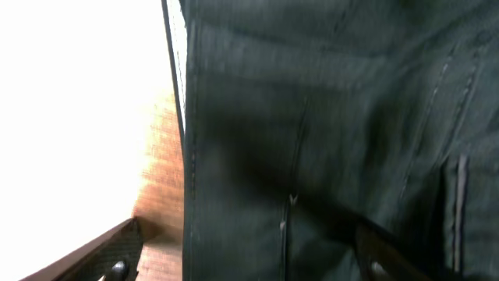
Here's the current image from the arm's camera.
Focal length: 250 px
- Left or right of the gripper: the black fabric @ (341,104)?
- Looks like right.
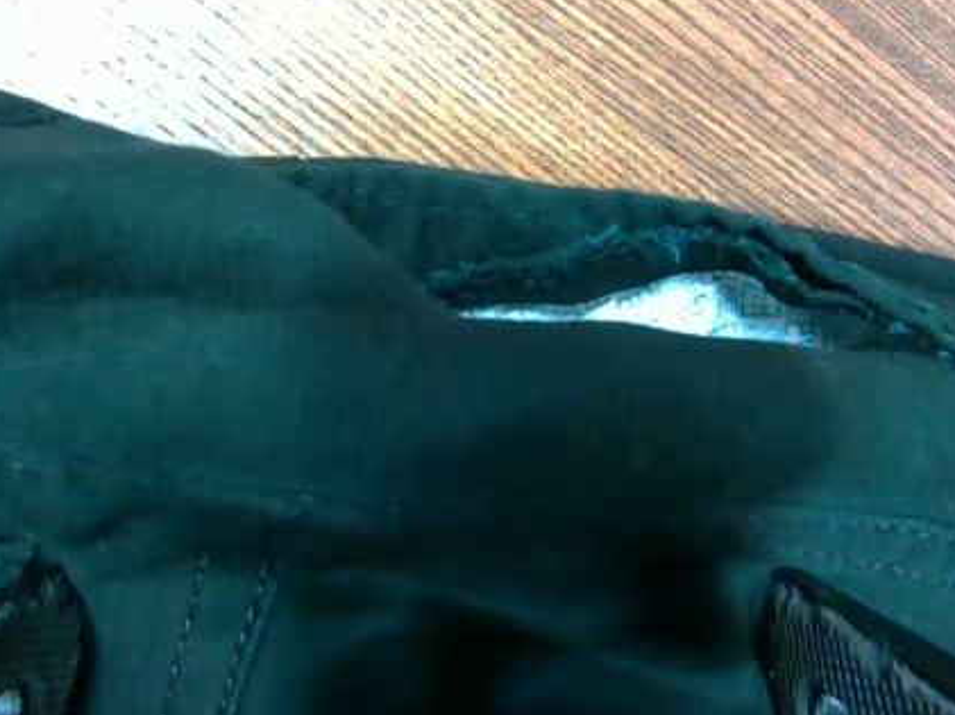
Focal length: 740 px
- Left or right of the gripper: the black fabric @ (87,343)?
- Looks like left.
